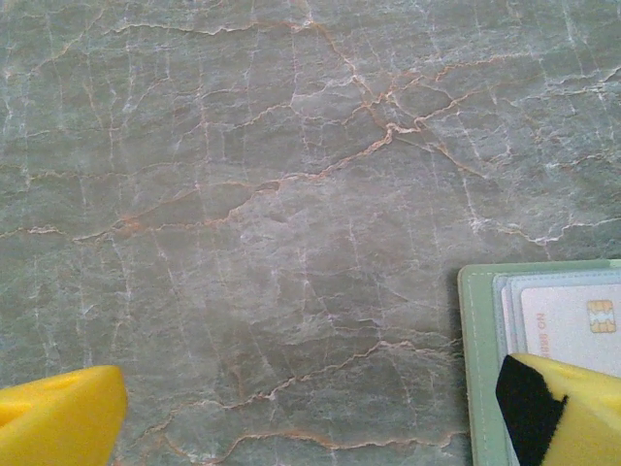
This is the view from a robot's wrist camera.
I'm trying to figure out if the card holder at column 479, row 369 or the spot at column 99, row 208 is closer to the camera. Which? The card holder at column 479, row 369 is nearer the lens.
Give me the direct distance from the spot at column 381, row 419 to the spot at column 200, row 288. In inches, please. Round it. They're about 4 inches apart.
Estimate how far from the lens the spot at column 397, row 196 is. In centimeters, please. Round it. I'd say 16 centimeters.
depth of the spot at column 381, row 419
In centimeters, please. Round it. The depth is 15 centimeters.
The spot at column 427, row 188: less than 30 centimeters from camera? Yes.
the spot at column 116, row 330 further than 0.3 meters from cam No.
